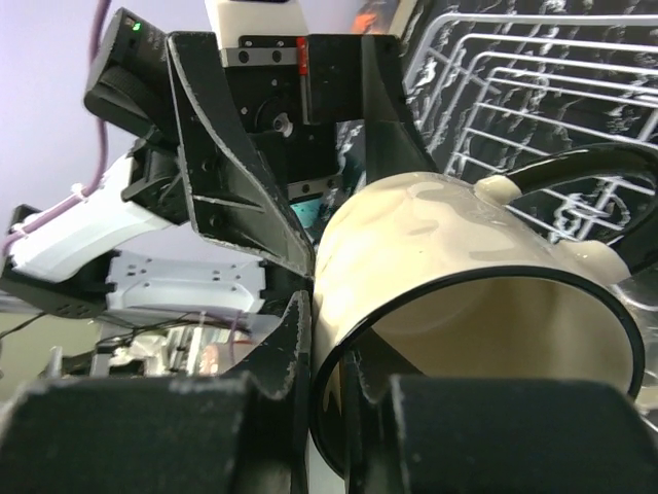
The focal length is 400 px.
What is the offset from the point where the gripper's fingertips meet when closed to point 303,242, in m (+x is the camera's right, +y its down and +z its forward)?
(-0.011, -0.023, 0.022)

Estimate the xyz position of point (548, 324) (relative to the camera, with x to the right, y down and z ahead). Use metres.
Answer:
(0.075, 0.025, 0.139)

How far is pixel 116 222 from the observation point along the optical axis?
362 mm

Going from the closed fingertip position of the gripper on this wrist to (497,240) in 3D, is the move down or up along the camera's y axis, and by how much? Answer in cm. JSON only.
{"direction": "up", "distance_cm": 2.2}

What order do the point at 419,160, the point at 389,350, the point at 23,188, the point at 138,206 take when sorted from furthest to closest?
the point at 23,188 → the point at 138,206 → the point at 419,160 → the point at 389,350

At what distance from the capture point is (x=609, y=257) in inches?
4.03

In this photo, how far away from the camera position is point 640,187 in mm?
338

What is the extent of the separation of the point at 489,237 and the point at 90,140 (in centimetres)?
75.7

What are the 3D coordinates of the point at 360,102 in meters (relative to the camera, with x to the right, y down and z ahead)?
(0.017, -0.095, 0.256)

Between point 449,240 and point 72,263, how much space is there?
1.396ft

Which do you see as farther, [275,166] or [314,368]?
[275,166]

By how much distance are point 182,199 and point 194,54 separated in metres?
0.173

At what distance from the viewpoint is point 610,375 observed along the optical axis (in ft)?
0.379

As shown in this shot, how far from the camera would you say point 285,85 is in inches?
9.25

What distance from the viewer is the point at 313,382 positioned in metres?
0.101

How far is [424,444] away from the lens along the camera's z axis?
0.032 metres

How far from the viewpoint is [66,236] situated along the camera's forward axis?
375 mm

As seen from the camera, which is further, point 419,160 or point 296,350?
point 419,160

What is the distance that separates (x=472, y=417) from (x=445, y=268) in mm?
68

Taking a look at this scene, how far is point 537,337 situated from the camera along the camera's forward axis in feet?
0.475

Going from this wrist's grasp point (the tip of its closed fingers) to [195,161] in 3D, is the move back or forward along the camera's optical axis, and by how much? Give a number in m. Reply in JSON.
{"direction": "forward", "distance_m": 0.051}

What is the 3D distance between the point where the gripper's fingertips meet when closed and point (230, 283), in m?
0.421

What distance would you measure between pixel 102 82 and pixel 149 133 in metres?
0.049

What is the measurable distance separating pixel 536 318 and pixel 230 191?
14.8 centimetres

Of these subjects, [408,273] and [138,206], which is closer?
[408,273]

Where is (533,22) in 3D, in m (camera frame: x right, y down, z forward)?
(0.229, -0.262, 0.455)

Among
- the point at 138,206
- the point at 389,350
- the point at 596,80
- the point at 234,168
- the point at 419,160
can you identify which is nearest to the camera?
the point at 389,350
